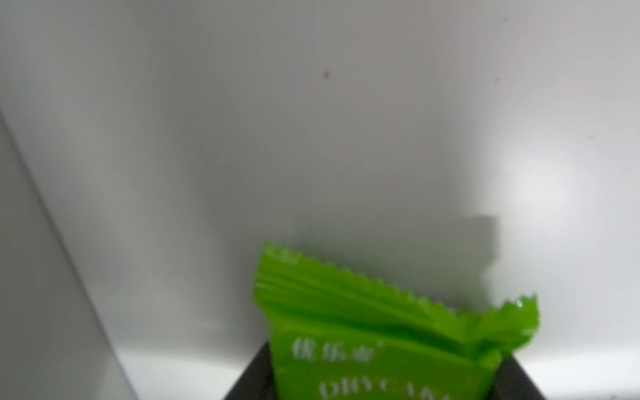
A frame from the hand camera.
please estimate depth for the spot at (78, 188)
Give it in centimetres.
Roughly 8.0 cm.
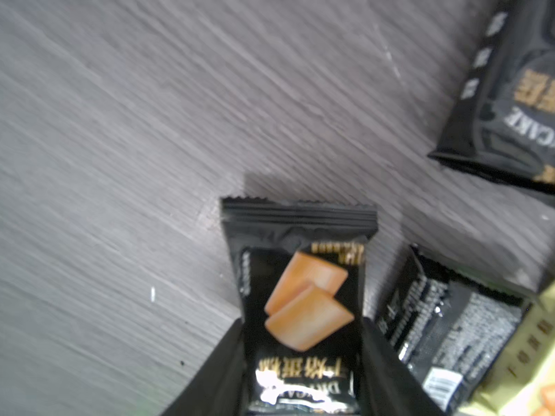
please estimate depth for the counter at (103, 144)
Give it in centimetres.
Roughly 8.9 cm.
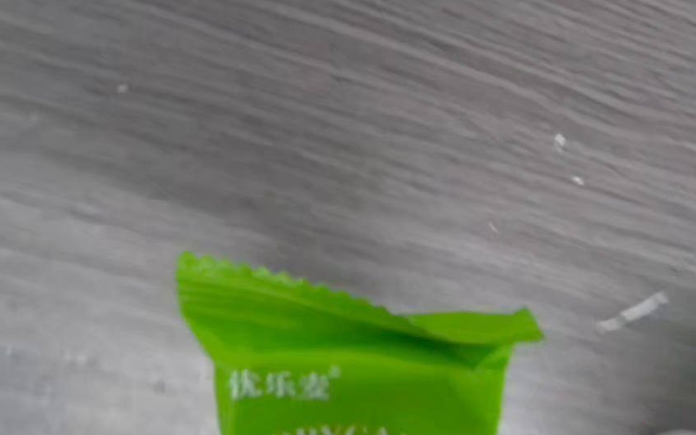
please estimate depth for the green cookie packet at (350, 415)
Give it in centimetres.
Roughly 7.9 cm.
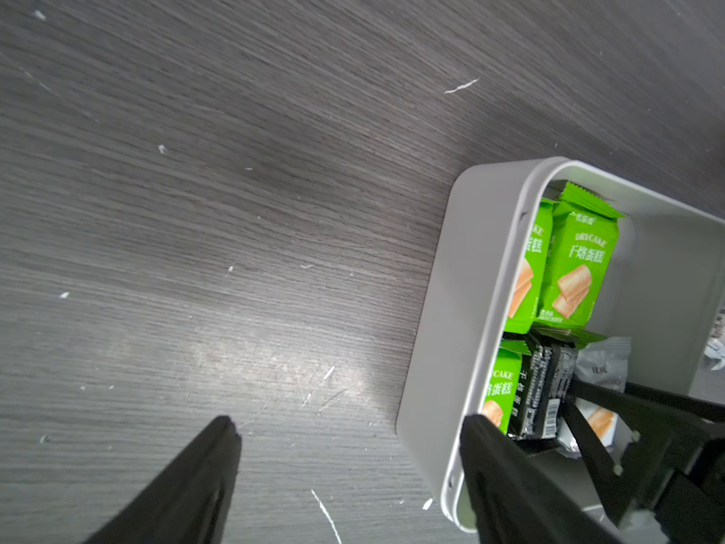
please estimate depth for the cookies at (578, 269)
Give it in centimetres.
Roughly 19.6 cm.
